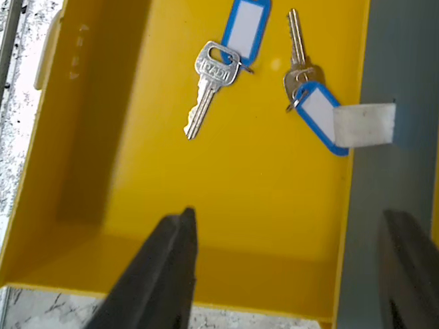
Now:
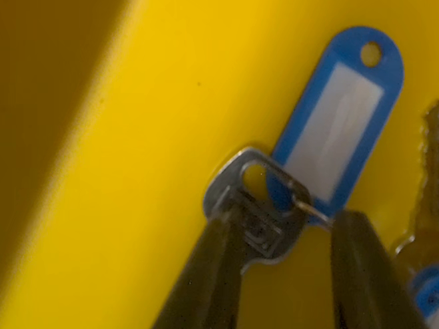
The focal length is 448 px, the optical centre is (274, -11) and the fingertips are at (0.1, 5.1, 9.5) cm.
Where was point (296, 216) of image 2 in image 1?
[235, 65]
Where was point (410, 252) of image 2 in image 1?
[292, 75]
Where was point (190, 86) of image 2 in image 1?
[181, 22]
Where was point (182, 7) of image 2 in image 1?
out of view
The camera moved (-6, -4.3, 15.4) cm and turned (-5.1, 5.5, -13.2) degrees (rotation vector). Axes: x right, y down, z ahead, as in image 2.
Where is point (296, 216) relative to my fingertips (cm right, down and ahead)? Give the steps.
Same point in image 1: (235, 65)
Lens distortion: small
With the camera's turn undone = (235, 65) rotated by (5.1, -5.5, 13.2) degrees = (180, 10)
Shift in y = 10 − 216 = -206 px
Pixels from centre = 10 − (-11) = 21 px
Depth = (focal length × move down − pixels from centre × move ahead) / shift = (448 × (-4.3) − 21 × 15.4) / (-206) = (-1926.4 − 323.4) / (-206) = -2249.8 / (-206) = 10.9 cm
Right of the camera ≈ 0.5 cm
Down from the camera ≈ 5.2 cm
From the fingertips = (right, down, depth) − fingertips = (0.5, 5.2, 10.9) − (0.1, 5.1, 9.5) = (0.4, 0.1, 1.4) cm
If I closed now, would that point be between the fingertips? maybe
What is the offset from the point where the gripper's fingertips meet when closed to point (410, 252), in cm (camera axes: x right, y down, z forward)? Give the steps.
Same point in image 1: (292, 75)
Lens distortion: small
With the camera's turn undone = (292, 75) rotated by (5.1, -5.5, 13.2) degrees = (234, 32)
Shift in y = 32 − 252 = -220 px
Pixels from centre = 32 − (-11) = 43 px
Depth = (focal length × move down − pixels from centre × move ahead) / shift = (448 × (-4.3) − 43 × 15.4) / (-220) = (-1926.4 − 662.2) / (-220) = -2588.6 / (-220) = 11.8 cm
Right of the camera ≈ 3.6 cm
Down from the camera ≈ 6.5 cm
From the fingertips = (right, down, depth) − fingertips = (3.6, 6.5, 11.8) − (0.1, 5.1, 9.5) = (3.5, 1.4, 2.3) cm
If I closed now, would that point be between the fingertips? no
